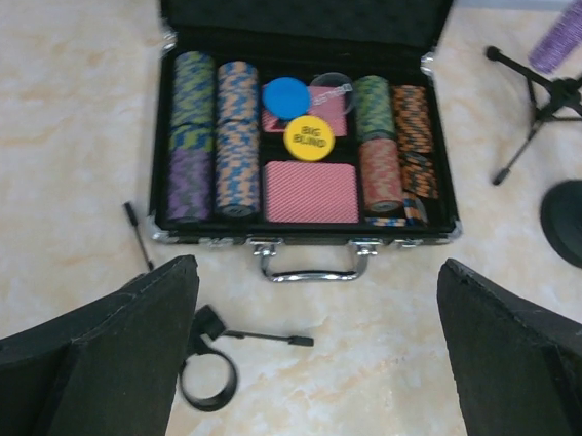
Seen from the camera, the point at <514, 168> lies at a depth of 51.6 cm.
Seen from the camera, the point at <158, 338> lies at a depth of 11.6 cm.
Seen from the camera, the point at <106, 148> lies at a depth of 44.8 cm.
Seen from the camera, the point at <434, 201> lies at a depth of 45.2 cm.
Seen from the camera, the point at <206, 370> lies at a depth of 39.2 cm.
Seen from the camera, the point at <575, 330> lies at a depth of 8.4 cm.
